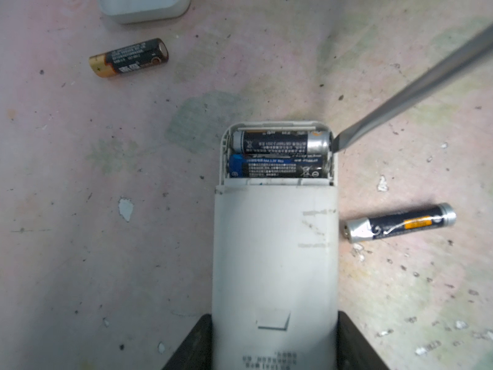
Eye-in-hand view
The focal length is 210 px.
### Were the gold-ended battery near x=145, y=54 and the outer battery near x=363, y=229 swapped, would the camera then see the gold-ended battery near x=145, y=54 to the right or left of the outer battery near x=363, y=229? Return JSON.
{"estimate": "right"}

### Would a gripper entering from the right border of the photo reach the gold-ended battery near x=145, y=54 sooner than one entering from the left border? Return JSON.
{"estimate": "no"}

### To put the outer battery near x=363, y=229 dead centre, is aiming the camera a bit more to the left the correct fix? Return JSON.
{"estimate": "no"}

